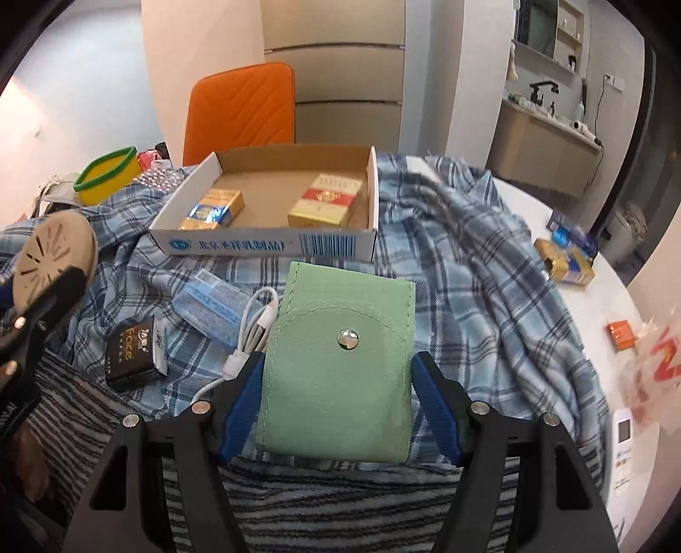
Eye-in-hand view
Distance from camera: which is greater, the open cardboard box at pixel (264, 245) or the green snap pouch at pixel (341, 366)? open cardboard box
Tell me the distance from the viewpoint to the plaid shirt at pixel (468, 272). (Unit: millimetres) 221
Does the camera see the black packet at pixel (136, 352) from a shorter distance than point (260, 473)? No
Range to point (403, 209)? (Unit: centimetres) 28.9
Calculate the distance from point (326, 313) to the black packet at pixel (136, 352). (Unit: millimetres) 160
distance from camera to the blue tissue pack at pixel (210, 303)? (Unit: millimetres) 179
